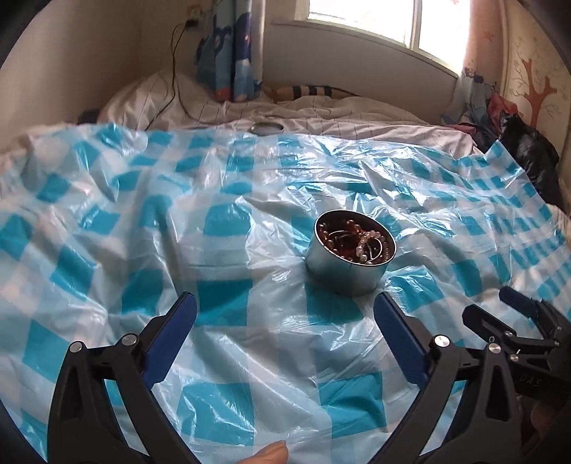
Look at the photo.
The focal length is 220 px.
Q1. which one closer to camera, the round metal tin seen at (348,266) or the blue curtain seen at (232,54)? Use a full sentence.
A1. Of the blue curtain seen at (232,54) and the round metal tin seen at (348,266), the one nearer the lens is the round metal tin.

Q2. What's the depth of the round metal lid seen at (266,127) in this frame? Use a full sentence.
A2. The round metal lid seen at (266,127) appears at a camera distance of 61.3 cm.

Q3. Estimate, in the real 3D scene, the distance from the round metal lid seen at (266,127) to the blue-and-white checked plastic sheet seen at (221,271). Use a full sentence.
A3. The actual distance between the round metal lid seen at (266,127) and the blue-and-white checked plastic sheet seen at (221,271) is close to 53.5 cm.

Q4. I want to know how far the blue-and-white checked plastic sheet seen at (221,271) is from the camera. Use a full sentence.
A4. Relative to the camera, the blue-and-white checked plastic sheet seen at (221,271) sits at a depth of 21.5 cm.

Q5. depth check: the spot at pixel (396,292) beyond the spot at pixel (251,342)?
A5. Yes

Q6. is the spot at pixel (195,194) more distant from the lens than the spot at pixel (295,367)
A6. Yes

Q7. Can you measure the spot at pixel (176,274) to the round metal tin seen at (348,266)? Use a full sentence.
A7. The spot at pixel (176,274) and the round metal tin seen at (348,266) are 17.6 cm apart.

Q8. what's the real distance the spot at pixel (358,302) to the blue curtain seen at (232,54)
Use a full sentence.
A8. Between the spot at pixel (358,302) and the blue curtain seen at (232,54), the distance is 84.9 cm.

